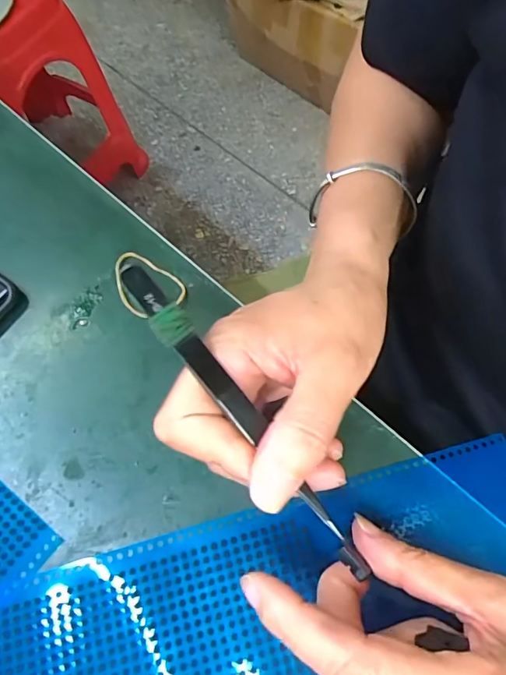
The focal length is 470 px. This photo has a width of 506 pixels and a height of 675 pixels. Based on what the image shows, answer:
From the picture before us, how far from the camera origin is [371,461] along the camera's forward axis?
237mm

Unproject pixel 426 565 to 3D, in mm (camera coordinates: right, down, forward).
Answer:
(68, 90, 185)

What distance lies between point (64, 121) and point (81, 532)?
133.3 cm

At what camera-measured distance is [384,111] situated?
0.306m

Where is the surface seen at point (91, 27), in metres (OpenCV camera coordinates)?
(-0.505, -0.968, 1.468)

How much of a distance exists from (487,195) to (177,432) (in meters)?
0.173

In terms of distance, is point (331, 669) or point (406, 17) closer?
point (331, 669)

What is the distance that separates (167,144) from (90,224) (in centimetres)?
112.3

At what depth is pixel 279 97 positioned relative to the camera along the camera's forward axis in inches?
55.29

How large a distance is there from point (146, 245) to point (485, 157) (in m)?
0.185

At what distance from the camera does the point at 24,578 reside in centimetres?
21.5

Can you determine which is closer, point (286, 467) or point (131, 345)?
point (286, 467)

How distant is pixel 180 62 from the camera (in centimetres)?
143.1

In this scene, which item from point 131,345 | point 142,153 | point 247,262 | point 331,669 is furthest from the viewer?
point 142,153

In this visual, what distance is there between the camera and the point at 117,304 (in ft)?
0.880

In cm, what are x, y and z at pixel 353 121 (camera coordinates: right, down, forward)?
(6.8, -14.6, 31.8)

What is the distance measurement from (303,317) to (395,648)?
11.6 centimetres

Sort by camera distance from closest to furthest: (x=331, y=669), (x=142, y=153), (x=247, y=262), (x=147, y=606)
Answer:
(x=331, y=669), (x=147, y=606), (x=247, y=262), (x=142, y=153)

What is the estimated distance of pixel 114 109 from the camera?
111.1 cm

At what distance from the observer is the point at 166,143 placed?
1.309 metres

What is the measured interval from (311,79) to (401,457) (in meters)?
1.280

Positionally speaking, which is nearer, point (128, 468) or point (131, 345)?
point (128, 468)

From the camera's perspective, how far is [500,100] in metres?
0.195
